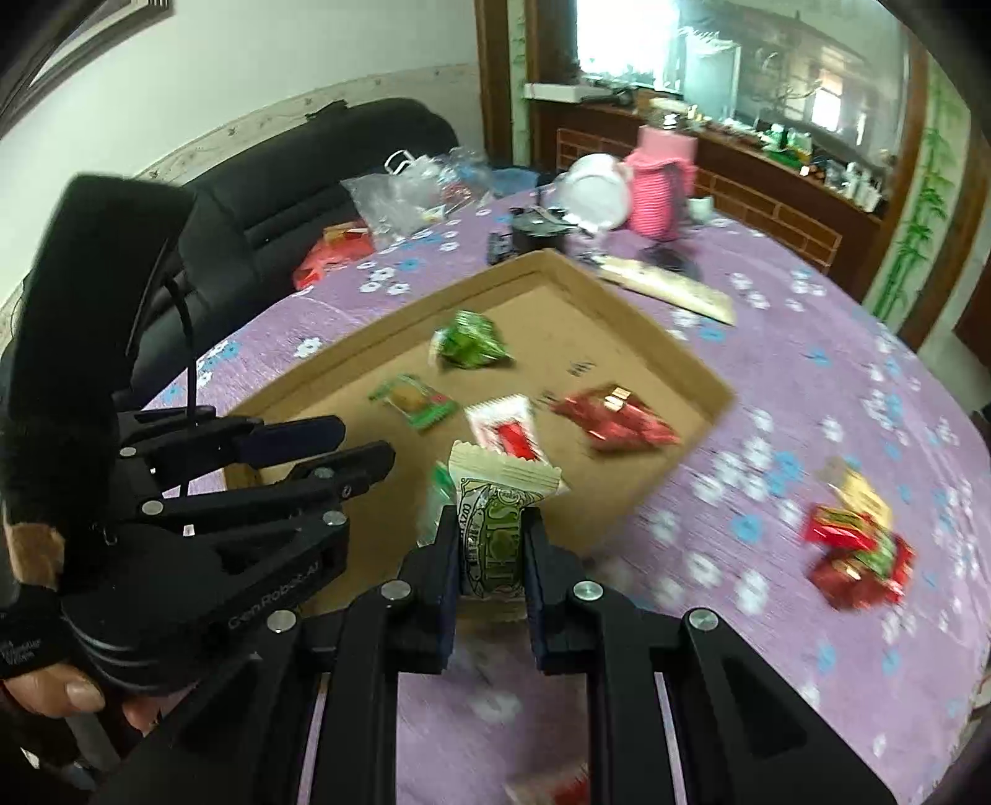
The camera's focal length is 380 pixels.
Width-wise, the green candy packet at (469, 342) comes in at 4.8 cm.
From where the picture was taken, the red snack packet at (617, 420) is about 20.4 cm away.
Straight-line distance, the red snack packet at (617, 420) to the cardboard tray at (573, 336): 10.7 cm.
